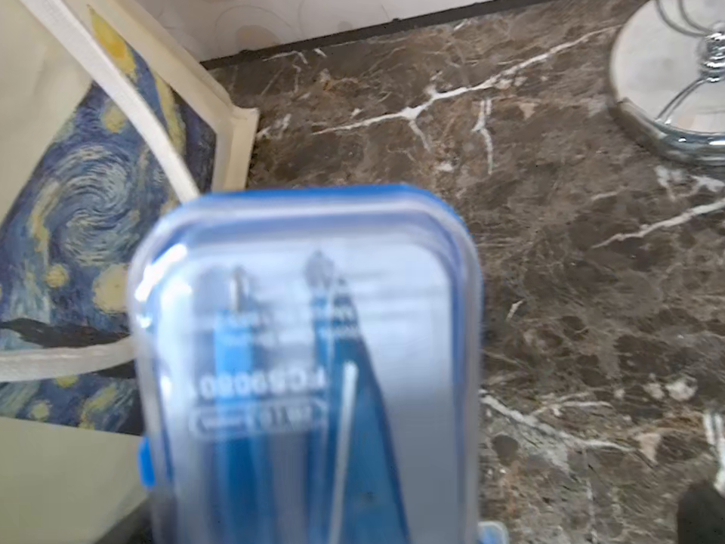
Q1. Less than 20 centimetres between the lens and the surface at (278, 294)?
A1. yes

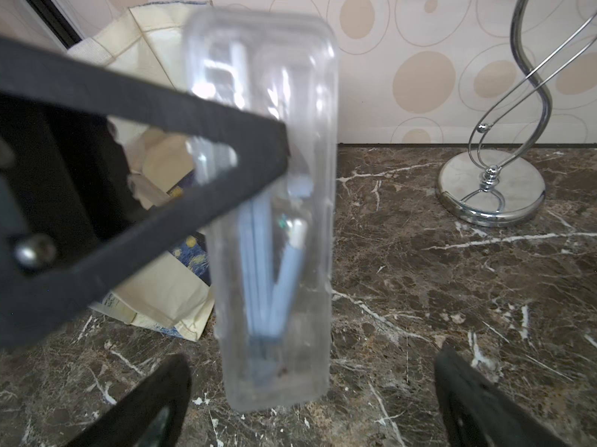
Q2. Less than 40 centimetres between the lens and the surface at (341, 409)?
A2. yes

